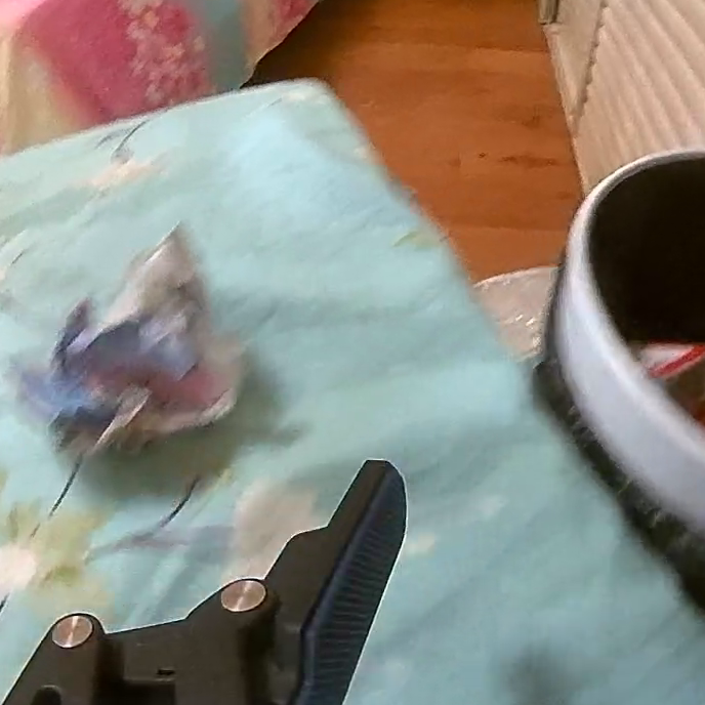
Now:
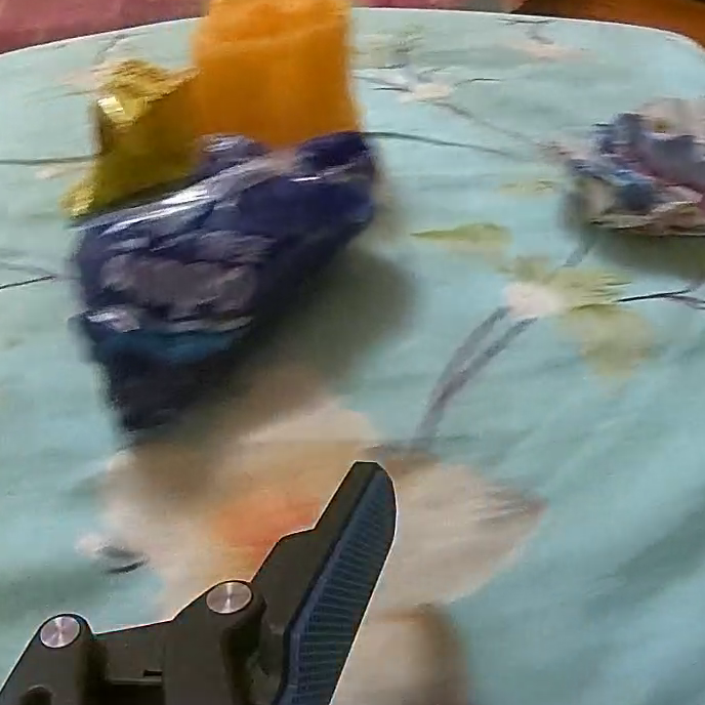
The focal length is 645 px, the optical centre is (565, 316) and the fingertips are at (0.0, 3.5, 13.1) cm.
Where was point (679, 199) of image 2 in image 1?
[128, 410]
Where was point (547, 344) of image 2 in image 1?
[19, 629]
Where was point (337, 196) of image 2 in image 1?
out of view
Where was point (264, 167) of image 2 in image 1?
out of view
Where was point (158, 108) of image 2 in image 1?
out of view
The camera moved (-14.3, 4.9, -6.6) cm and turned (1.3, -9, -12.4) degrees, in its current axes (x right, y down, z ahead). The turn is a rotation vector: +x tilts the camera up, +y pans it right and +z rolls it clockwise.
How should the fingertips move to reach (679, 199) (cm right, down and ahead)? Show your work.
Match in image 1: (128, 410)
Lens distortion: too large to triangulate
Depth by eye ≈ 23.3 cm
Right of the camera = (x - centre x) · depth / focal length = (679 - 565) · 23.3 / 645 = 4.1 cm
Down from the camera = (y - centre y) · depth / focal length = (199 - 316) · 23.3 / 645 = -4.2 cm
Offset = (right, down, depth) - fingertips = (4.1, -4.2, 23.3) - (0.0, 3.5, 13.1) = (4.1, -7.7, 10.2) cm
Would closing now pinch that exact spot? no
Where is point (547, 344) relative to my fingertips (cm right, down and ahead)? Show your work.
Match in image 1: (19, 629)
Lens distortion: too large to triangulate
Depth by eye ≈ 20.3 cm
Right of the camera = (x - centre x) · depth / focal length = (547 - 565) · 20.3 / 645 = -0.6 cm
Down from the camera = (y - centre y) · depth / focal length = (344 - 316) · 20.3 / 645 = 0.9 cm
Offset = (right, down, depth) - fingertips = (-0.6, 0.9, 20.3) - (0.0, 3.5, 13.1) = (-0.6, -2.6, 7.2) cm
Would closing now pinch that exact spot? no
